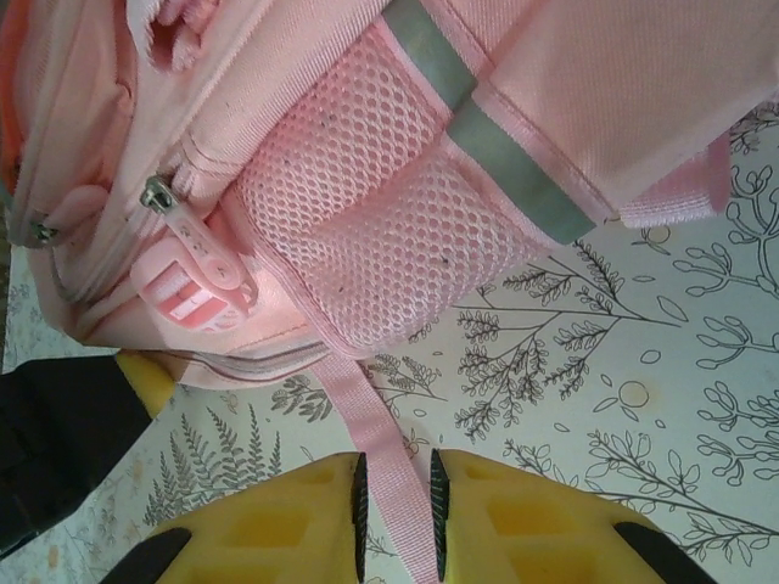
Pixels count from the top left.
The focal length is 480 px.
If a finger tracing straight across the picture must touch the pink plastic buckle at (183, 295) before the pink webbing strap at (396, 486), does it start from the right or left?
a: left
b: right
a: left
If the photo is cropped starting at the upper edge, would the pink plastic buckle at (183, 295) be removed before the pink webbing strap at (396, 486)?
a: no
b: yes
b: yes
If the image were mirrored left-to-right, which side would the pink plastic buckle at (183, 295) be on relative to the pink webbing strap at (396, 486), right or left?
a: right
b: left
a: right
